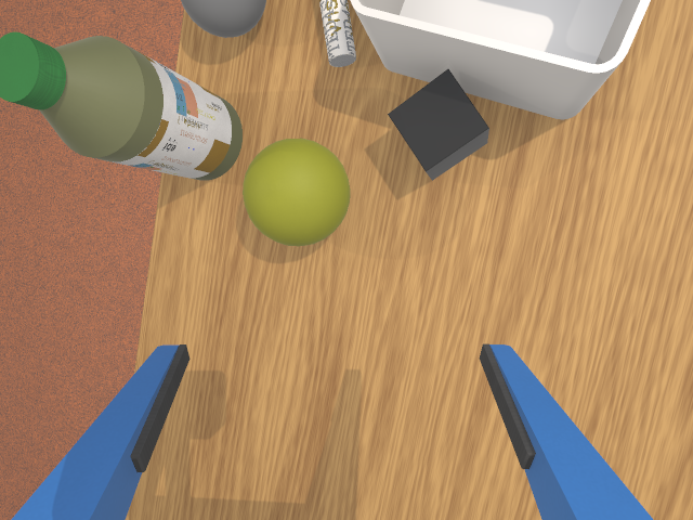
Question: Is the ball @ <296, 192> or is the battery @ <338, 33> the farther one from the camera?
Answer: battery

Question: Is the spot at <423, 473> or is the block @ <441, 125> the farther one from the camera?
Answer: spot at <423, 473>

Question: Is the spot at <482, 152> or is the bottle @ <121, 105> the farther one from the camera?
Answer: spot at <482, 152>

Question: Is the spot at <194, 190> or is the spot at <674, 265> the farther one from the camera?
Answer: spot at <194, 190>

